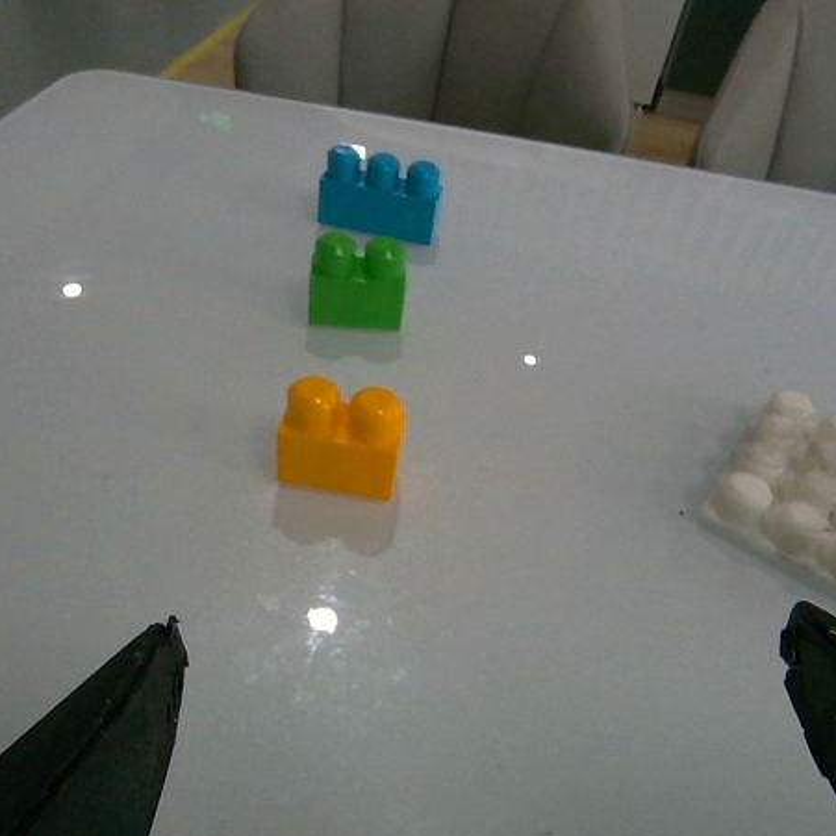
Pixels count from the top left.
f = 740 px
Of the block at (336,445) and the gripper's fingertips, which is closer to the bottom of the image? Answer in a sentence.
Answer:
The gripper's fingertips are nearer the bottom of the image than the block at (336,445).
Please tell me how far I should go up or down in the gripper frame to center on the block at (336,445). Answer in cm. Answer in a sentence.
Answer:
The TCP, moving up or down in gripper coordinates to center on the block at (336,445), needs to go 11.2 cm down.
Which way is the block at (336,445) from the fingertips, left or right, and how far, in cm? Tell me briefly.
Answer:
Probably 3.9 cm to the left.
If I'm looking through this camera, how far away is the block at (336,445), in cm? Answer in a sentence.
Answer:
The camera is 37.2 cm from the block at (336,445).
